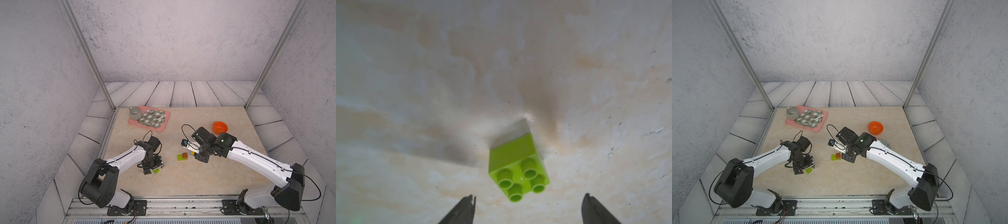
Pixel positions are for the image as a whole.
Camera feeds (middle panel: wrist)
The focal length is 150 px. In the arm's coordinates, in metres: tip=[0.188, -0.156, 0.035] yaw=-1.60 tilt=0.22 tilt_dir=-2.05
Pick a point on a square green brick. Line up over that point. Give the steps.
Square green brick: pixel (518, 171)
Going straight down, the gripper lands at: (522, 193)
Error right in the image ≈ -0.002 m
Error up in the image ≈ 0.017 m
Image right, in the arm's axes = (cos(yaw), sin(yaw)) = (cos(-1.60), sin(-1.60)) = (-0.029, -1.000)
Image up, in the arm's axes = (-sin(yaw), cos(yaw)) = (1.000, -0.029)
Move = error right · image right + error up · image up = -0.002 · (-0.029, -1.000) + 0.017 · (1.000, -0.029) = (0.017, 0.002) m
New position = tip + move = (0.188, -0.156) + (0.017, 0.002) = (0.205, -0.154) m
Distance to move = √(0.017² + 0.002²) = 0.017 m
Lined up to begin with (within 0.02 m)? 0.017 < 0.02, so yes
